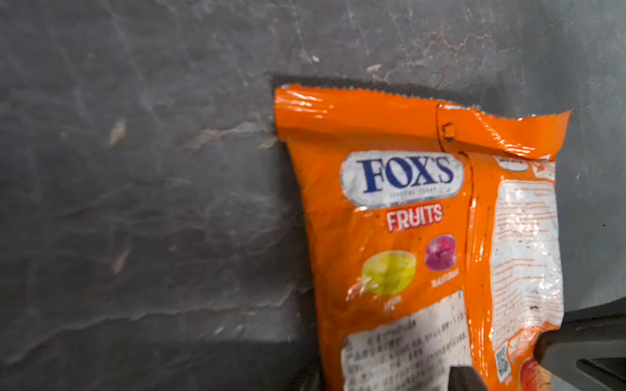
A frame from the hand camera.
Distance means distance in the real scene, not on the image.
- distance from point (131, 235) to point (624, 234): 0.392 m
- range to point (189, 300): 0.085 m
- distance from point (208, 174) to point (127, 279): 0.026 m
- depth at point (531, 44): 0.186 m
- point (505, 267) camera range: 0.125 m
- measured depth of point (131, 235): 0.080 m
